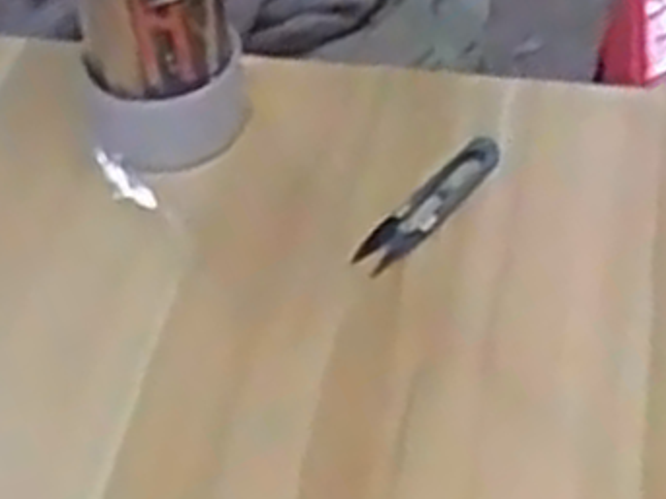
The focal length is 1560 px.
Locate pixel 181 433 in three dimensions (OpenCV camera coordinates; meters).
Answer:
(-0.067, 0.081, 0.683)

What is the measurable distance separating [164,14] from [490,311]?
0.215 meters

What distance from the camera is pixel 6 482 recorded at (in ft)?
2.281

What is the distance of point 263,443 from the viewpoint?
2.244 feet

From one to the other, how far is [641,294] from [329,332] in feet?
0.500

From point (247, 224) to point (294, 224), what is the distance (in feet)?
0.077

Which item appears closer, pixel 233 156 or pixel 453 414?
pixel 453 414

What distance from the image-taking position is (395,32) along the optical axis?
2.083 metres

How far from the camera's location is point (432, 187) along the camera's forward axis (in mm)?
782

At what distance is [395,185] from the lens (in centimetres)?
78.7

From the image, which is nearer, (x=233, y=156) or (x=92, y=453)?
(x=92, y=453)

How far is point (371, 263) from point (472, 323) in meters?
0.057

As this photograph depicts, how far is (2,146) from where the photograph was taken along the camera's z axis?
2.718ft

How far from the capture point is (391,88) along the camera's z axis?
83.8 cm

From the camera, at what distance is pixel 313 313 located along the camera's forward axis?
28.83 inches

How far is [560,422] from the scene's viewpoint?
70.3cm

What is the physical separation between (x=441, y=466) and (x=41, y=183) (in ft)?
0.873

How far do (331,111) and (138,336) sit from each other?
0.171m

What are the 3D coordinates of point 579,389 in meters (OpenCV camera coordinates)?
(0.112, 0.064, 0.716)

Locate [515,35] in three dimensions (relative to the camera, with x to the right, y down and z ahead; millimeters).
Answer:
(236, -277, 2023)
